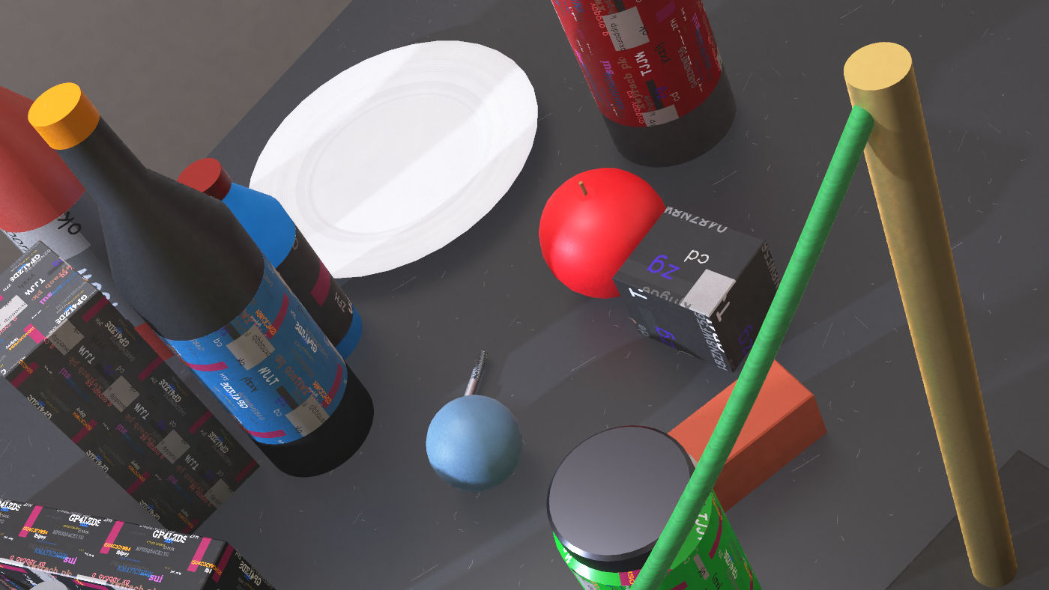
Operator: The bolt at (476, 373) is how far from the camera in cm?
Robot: 92.4 cm
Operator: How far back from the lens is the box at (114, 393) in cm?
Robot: 84.7 cm
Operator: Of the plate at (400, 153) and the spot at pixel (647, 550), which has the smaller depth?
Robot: The spot at pixel (647, 550)
